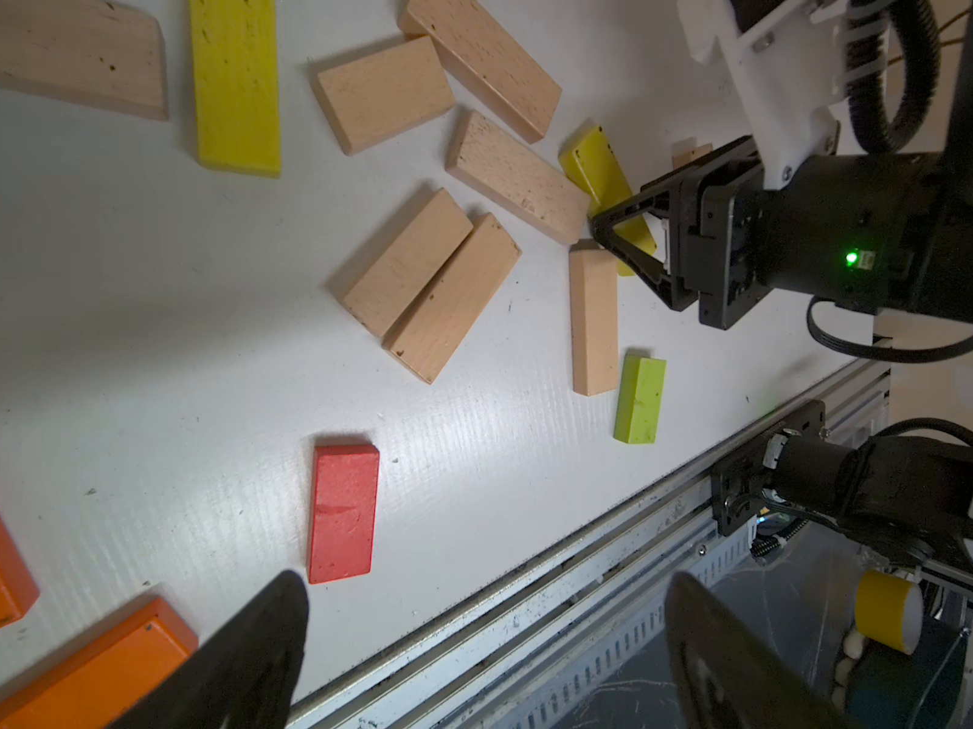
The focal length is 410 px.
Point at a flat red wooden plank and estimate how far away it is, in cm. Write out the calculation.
Pixel: (343, 512)
Edge pixels: (340, 580), (347, 444)
Apparent size = √((347 - 340)² + (580 - 444)²) = 136 px
Actual size ≈ 6.3 cm
Depth = focal length × actual size / apparent size = 410 × 6.3 / 136 = 19.0 cm
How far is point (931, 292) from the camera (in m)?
0.158
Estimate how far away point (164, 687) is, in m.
0.062
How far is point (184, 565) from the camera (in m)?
0.178
